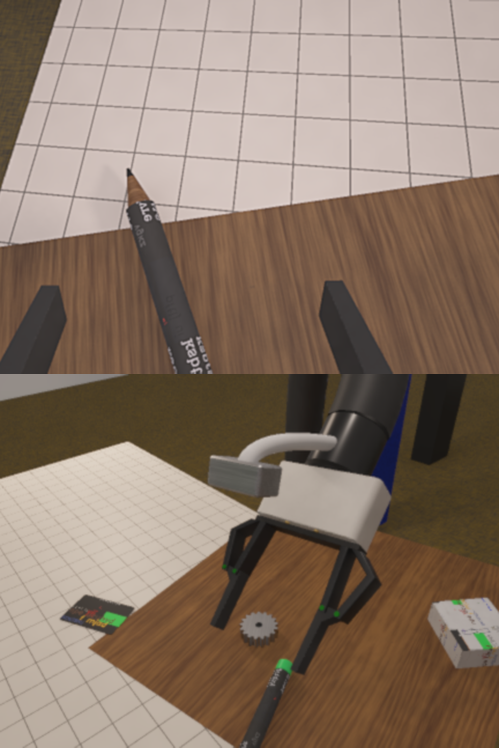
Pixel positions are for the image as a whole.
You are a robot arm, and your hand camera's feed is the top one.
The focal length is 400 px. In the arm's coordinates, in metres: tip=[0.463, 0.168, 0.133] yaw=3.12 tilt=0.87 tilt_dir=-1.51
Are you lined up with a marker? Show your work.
Marker: pixel (164, 283)
Going straight down, the gripper lands at: (208, 314)
Gap right in the image ≈ -0.021 m
Gap up in the image ≈ 0.016 m
Image right, in the arm's axes = (cos(yaw), sin(yaw)) = (cos(3.12), sin(3.12)) = (-1.000, 0.022)
Image up, in the arm's axes = (-sin(yaw), cos(yaw)) = (-0.022, -1.000)
Move = gap right × image right + gap up × image up = -0.021 × (-1.000, 0.022) + 0.016 × (-0.022, -1.000) = (0.021, -0.016) m
Target = tip + move = (0.463, 0.168) + (0.021, -0.016) = (0.484, 0.152) m
Distance to move = √(0.021² + (-0.016)²) = 0.026 m
Lined up (within 0.02 m)? 0.026 ≥ 0.02, so no
